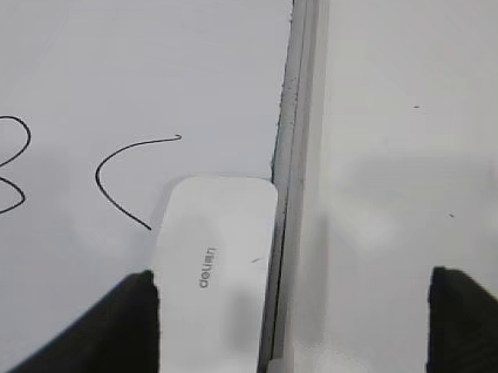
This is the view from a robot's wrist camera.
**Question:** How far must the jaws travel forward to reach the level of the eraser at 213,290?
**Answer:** 146 millimeters

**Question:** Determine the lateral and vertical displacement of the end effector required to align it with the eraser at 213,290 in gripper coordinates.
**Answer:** left 37 millimeters, then down 95 millimeters

